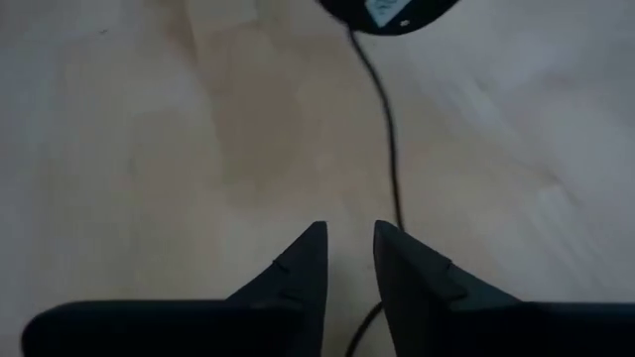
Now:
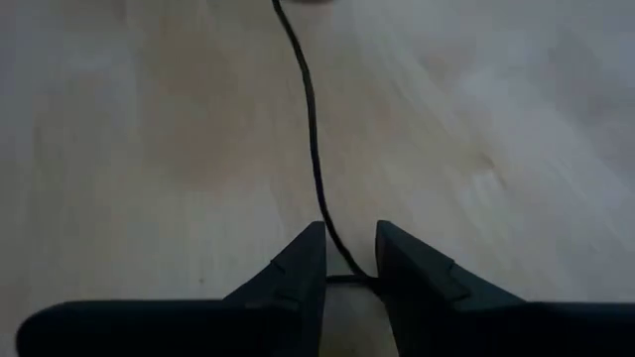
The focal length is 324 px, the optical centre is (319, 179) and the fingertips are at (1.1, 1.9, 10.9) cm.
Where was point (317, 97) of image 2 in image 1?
[398, 123]
